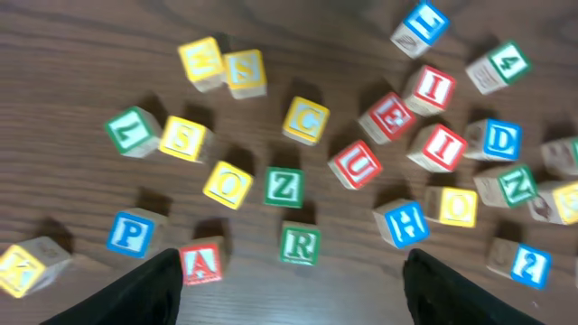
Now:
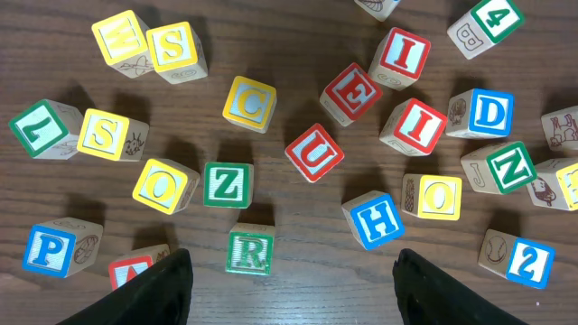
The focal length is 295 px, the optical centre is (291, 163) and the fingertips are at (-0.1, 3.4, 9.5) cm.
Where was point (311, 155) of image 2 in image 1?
[354, 166]
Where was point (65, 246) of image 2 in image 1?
[144, 231]
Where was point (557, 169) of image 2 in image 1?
[554, 189]
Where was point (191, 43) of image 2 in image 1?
[261, 68]
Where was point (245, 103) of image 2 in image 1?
[302, 119]
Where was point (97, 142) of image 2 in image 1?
[177, 144]
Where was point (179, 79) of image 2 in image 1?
[242, 96]
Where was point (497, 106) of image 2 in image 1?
[507, 134]
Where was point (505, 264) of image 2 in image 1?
[509, 266]
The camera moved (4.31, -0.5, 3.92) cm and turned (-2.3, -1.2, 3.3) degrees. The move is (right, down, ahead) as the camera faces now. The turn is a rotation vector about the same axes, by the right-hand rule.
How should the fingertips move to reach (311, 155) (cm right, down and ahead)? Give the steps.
Same point in image 1: (354, 166)
Lens distortion: small
Without the rotation = (354, 166) rotated by (2.3, 1.2, -3.3) degrees = (360, 150)
Shift in x = 360 - 311 = 49 px
Pixels from centre = 360 - 291 = 69 px
Depth = (focal length * move right - pixels from centre * move ahead) / shift = (295 * 4.31 - 69 * 3.92) / 49 = (1271.45 - 270.48) / 49 = 1000.97 / 49 = 20.4 cm
Right of the camera = (x - centre x) * depth / focal length = (311 - 291) * 20.4 / 295 = 1.4 cm
Down from the camera = (y - centre y) * depth / focal length = (155 - 163) * 20.4 / 295 = -0.6 cm
Offset = (right, down, depth) - fingertips = (1.4, -0.6, 20.4) - (-0.1, 3.4, 9.5) = (1.5, -4.0, 10.9) cm
Between the fingers? no
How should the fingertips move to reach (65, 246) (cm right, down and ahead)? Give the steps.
Same point in image 1: (144, 231)
Lens distortion: small
Without the rotation = (144, 231) rotated by (2.3, 1.2, -3.3) degrees = (157, 226)
Shift in x = 157 - 65 = 92 px
Pixels from centre = 157 - 291 = -134 px
Depth = (focal length * move right - pixels from centre * move ahead) / shift = (295 * 4.31 - (-134) * 3.92) / 92 = (1271.45 - (-525.28)) / 92 = 1796.73 / 92 = 19.5 cm
Right of the camera ≈ -15.1 cm
Down from the camera ≈ 5.7 cm
Offset = (right, down, depth) - fingertips = (-15.1, 5.7, 19.5) - (-0.1, 3.4, 9.5) = (-15.0, 2.3, 10.0) cm
Between the fingers? no
